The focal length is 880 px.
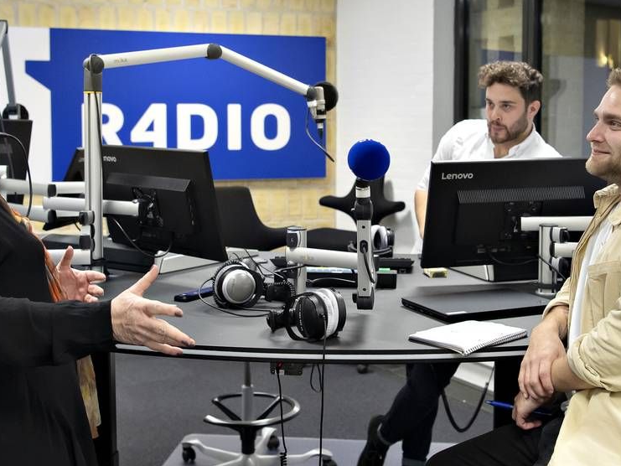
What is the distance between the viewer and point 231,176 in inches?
234

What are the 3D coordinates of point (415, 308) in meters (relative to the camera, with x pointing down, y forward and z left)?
(0.21, 2.45, -0.29)

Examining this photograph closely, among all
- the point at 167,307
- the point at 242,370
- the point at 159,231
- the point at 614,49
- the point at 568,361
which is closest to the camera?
the point at 167,307

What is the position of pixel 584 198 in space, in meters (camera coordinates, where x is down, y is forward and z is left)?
(-0.11, 2.74, -0.86)

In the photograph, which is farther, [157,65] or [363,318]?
[157,65]

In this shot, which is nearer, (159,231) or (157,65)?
(159,231)

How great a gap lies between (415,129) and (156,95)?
1.71 meters

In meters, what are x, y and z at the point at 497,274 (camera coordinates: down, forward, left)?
(0.13, 2.83, -0.60)

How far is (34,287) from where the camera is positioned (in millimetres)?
1733

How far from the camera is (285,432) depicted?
4.04 m

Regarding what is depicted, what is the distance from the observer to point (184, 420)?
426 centimetres

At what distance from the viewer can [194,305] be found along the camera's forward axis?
99.2 inches

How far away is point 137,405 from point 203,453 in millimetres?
878

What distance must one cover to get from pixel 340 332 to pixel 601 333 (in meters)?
0.66

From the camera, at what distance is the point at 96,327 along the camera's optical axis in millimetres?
1535

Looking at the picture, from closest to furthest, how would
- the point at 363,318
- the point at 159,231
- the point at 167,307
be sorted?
the point at 167,307
the point at 363,318
the point at 159,231

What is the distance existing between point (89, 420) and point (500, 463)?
1014mm

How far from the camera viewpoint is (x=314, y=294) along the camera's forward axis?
6.90 feet

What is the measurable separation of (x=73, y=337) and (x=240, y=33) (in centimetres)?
460

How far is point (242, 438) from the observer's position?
3.49 m

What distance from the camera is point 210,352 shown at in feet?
6.67

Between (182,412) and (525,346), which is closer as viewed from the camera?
(525,346)

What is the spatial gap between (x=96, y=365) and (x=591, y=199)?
5.27ft
